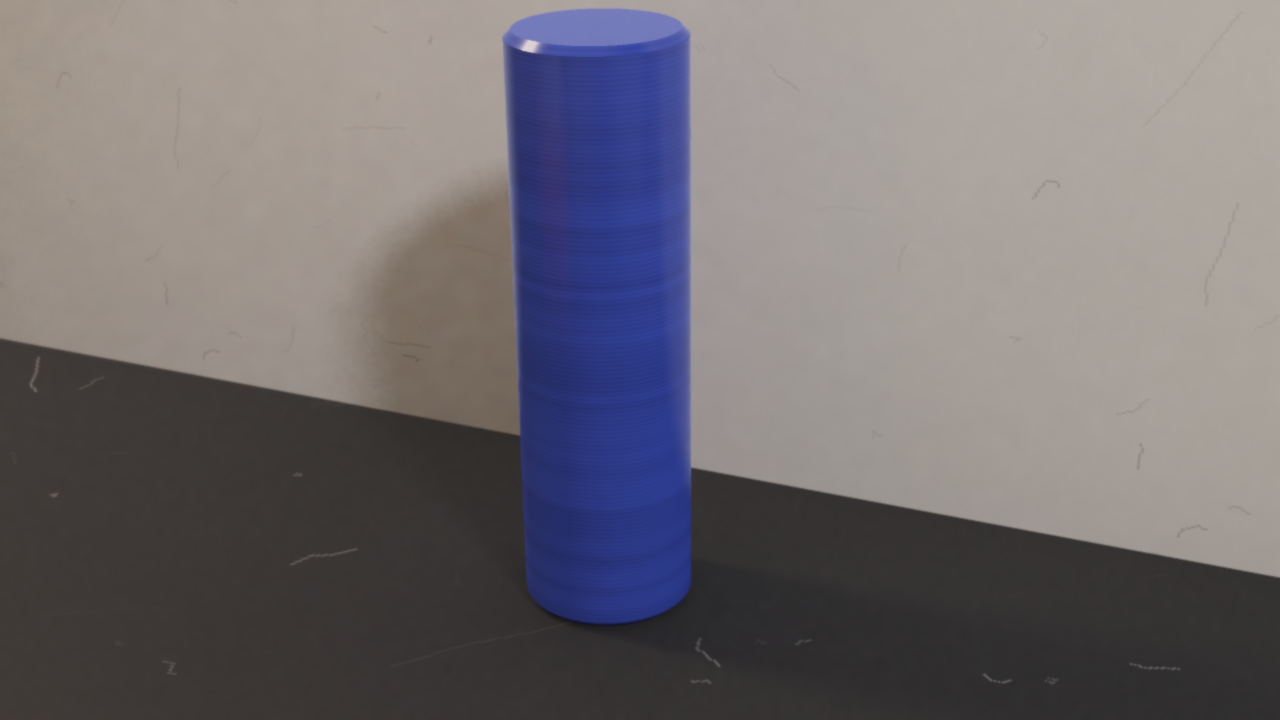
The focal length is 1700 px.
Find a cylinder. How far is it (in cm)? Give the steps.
Location: (602, 307)
Edges: (515, 317), (690, 317)
Span in pixels = 690 − 515 = 175 px
Actual span ≈ 2.5 cm
Depth = focal length × actual span / span in pixels = 1700 × 2.5 / 175 = 24.3 cm
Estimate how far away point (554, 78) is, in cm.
22.3
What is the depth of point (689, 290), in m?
0.24
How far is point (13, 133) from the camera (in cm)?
33.9
